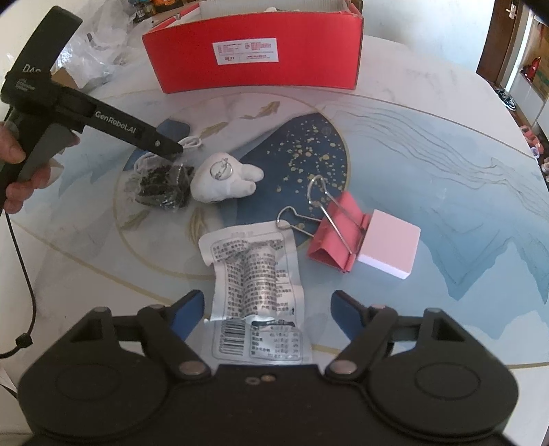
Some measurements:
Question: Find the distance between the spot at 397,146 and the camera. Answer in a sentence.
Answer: The distance from the camera to the spot at 397,146 comes out to 235 millimetres.

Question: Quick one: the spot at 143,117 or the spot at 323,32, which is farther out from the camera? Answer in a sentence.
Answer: Measured from the camera, the farther of the spot at 323,32 and the spot at 143,117 is the spot at 143,117.

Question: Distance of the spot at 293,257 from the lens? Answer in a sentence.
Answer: The scene depth at the spot at 293,257 is 188 millimetres.

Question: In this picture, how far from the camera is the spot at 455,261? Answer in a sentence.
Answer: The distance from the camera to the spot at 455,261 is 171 millimetres.

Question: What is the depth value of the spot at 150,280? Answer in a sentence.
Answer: By my estimate, the spot at 150,280 is 192 millimetres from the camera.

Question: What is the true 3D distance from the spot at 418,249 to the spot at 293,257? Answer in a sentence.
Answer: The spot at 293,257 lies at a distance from the spot at 418,249 of about 103 millimetres.

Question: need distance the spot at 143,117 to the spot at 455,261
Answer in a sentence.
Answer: Measured in 3D, the distance from the spot at 143,117 to the spot at 455,261 is 412 millimetres.

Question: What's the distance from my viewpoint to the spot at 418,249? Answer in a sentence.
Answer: In camera coordinates, the spot at 418,249 has a depth of 181 millimetres.

